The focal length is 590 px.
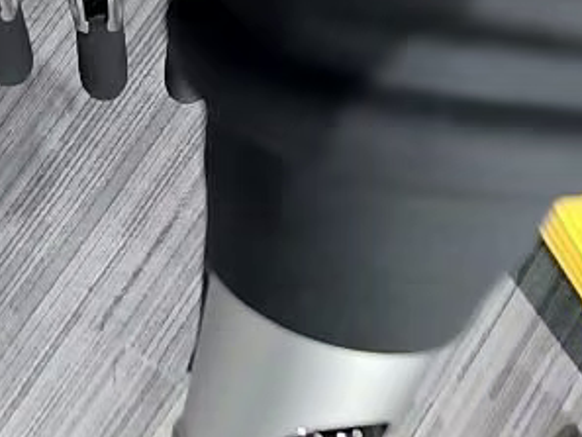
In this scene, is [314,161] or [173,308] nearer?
[314,161]

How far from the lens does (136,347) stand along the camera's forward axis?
27.67 inches

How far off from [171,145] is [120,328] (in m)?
0.23

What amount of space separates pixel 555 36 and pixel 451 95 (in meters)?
0.01

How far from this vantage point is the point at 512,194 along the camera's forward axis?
0.300 feet

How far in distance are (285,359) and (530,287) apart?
1.11m

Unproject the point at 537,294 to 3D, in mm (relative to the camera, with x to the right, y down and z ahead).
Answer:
(428, 138, 1162)

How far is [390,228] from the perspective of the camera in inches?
3.69

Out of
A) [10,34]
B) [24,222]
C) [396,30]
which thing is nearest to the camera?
[396,30]

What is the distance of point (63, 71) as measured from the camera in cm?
61.0

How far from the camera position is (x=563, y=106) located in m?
0.09

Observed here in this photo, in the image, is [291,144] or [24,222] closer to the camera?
[291,144]

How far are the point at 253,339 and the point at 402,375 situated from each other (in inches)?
1.16

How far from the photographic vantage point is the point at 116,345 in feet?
2.25

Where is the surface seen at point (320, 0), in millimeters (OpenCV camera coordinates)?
(3, -25, 72)

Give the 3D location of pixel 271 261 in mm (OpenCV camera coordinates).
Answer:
(-3, 7, 101)

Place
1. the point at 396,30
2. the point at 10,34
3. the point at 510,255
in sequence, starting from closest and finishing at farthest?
the point at 396,30 < the point at 510,255 < the point at 10,34

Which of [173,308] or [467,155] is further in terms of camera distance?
[173,308]

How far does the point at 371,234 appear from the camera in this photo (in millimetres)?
95

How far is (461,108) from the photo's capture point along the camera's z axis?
0.08m

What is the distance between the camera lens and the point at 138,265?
68.8cm

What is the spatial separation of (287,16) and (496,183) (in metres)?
0.04

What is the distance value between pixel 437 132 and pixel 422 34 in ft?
0.04
